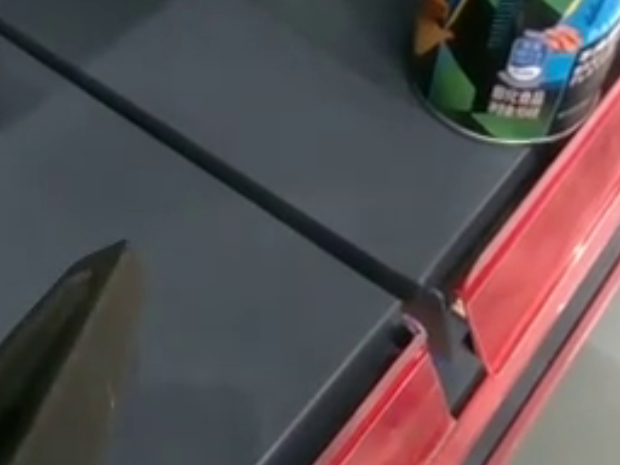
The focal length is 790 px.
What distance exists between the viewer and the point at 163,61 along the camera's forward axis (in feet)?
0.916

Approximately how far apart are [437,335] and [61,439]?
0.153 metres

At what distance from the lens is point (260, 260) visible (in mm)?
233

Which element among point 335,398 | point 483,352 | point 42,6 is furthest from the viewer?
point 42,6

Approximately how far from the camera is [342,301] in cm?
22.5

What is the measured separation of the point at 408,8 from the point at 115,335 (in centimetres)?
21.4

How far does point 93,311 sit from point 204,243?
128 millimetres

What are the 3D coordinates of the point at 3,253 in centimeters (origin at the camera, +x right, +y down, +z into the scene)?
(-8.5, 0.7, 23.5)

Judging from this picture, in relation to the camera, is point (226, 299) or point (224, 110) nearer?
point (226, 299)

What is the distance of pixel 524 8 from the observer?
22.1cm

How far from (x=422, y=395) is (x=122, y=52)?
152 mm

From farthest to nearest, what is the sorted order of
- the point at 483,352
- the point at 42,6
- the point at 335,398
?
the point at 42,6 > the point at 483,352 > the point at 335,398

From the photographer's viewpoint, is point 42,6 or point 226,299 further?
point 42,6

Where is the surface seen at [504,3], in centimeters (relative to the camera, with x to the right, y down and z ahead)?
(5.4, -6.3, 22.4)

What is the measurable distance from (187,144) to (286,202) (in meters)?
0.039

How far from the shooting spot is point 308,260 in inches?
9.19

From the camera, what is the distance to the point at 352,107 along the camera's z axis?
26.8cm

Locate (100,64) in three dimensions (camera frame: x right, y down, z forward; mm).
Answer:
(-67, -54, 278)

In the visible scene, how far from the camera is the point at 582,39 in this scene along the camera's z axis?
22.9cm

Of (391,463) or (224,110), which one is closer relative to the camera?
(391,463)

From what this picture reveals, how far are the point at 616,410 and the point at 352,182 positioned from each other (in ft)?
3.574

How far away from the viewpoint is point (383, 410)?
8.45 inches

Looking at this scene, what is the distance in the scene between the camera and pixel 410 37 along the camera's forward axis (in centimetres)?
28.8
